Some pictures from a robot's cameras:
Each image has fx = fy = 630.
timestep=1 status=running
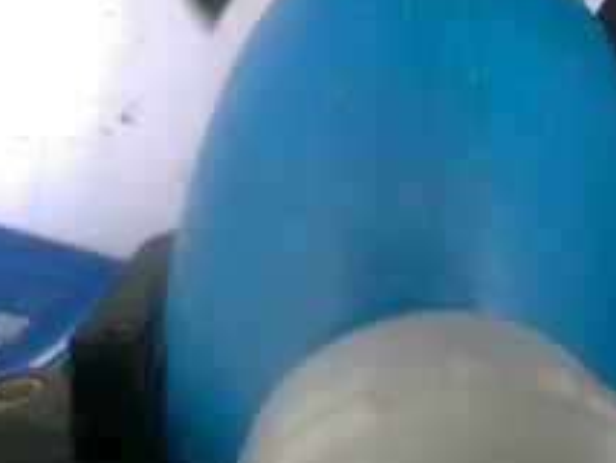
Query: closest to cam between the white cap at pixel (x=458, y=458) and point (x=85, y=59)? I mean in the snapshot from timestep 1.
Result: the white cap at pixel (x=458, y=458)
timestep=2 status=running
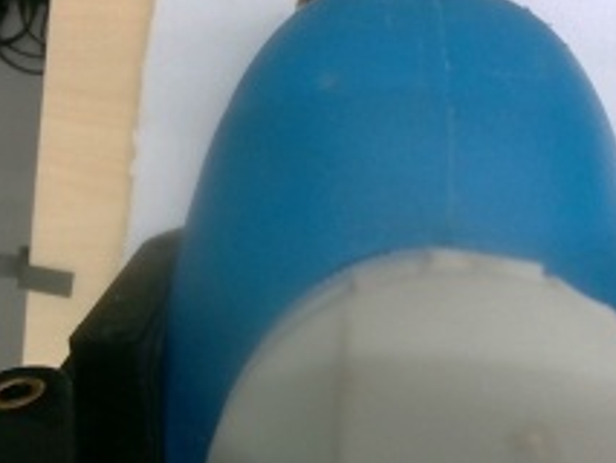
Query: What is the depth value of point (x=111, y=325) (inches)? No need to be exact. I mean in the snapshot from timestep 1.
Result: 3 inches
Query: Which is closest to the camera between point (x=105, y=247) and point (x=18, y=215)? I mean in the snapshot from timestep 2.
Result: point (x=105, y=247)
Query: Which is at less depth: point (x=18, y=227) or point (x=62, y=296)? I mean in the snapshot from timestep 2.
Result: point (x=62, y=296)
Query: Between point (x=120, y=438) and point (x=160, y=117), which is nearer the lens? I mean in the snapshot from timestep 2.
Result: point (x=120, y=438)
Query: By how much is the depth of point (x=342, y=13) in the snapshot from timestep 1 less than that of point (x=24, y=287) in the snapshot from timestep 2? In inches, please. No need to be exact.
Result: 17 inches
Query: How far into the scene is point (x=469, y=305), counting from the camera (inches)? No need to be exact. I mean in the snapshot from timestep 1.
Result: 3 inches
